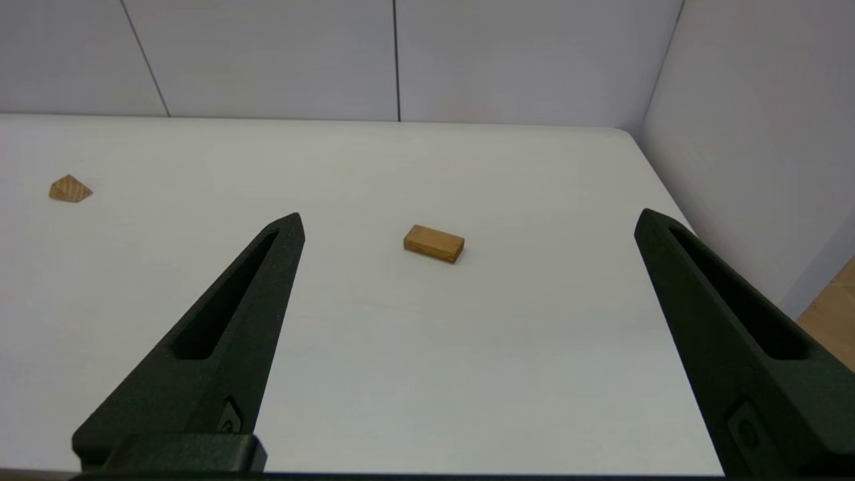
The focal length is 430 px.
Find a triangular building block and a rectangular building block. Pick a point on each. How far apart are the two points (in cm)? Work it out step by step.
Triangular building block: pixel (71, 189), depth: about 54.5 cm
Rectangular building block: pixel (433, 244), depth: about 44.6 cm
Offset across the image: about 46.5 cm
Depth offset = 54.5 - 44.6 = 9.9 cm
Total distance = sqrt(offset across the image^2 + depth offset^2) = sqrt(46.5^2 + 9.9^2) = 47.5 cm
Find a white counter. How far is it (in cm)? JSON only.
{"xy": [414, 374], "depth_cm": 34.4}
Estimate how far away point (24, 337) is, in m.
0.377
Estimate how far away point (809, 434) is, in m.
0.065
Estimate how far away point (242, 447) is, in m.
0.061
